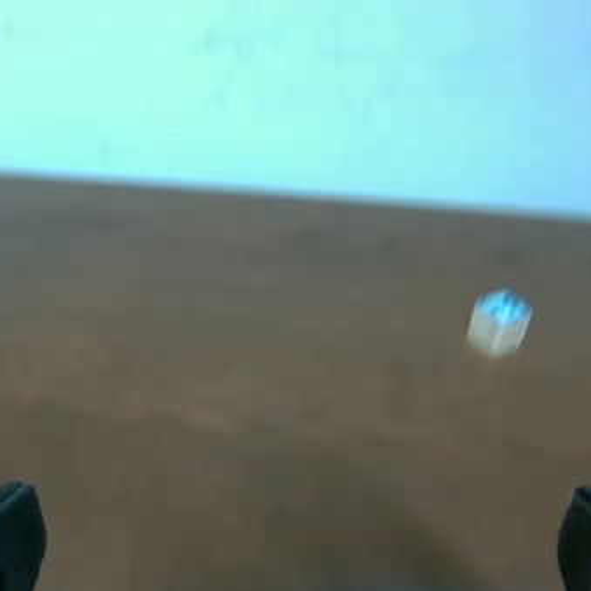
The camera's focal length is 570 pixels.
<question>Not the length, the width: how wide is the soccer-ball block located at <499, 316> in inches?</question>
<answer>I'd put it at 1.5 inches.</answer>
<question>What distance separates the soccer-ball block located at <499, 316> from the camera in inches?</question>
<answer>Approximately 16.1 inches.</answer>
